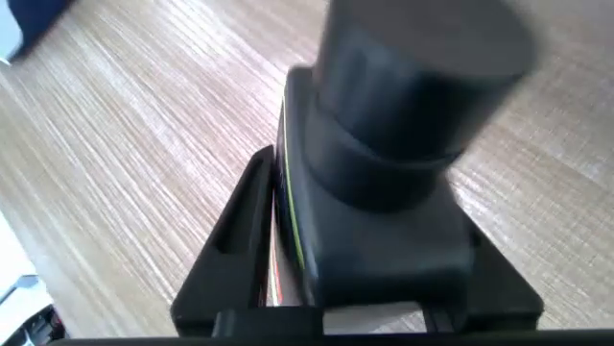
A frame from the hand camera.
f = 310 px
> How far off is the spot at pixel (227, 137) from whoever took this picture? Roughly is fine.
Roughly 20 cm.
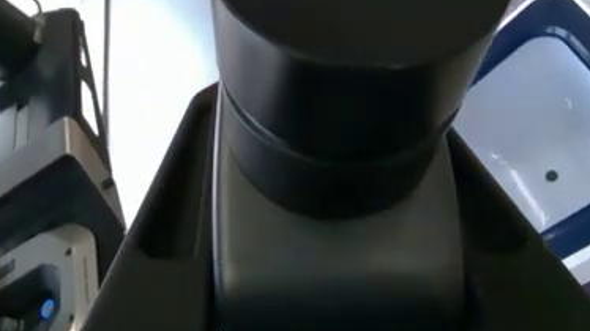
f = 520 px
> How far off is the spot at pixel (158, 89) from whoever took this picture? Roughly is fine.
Roughly 189 cm.
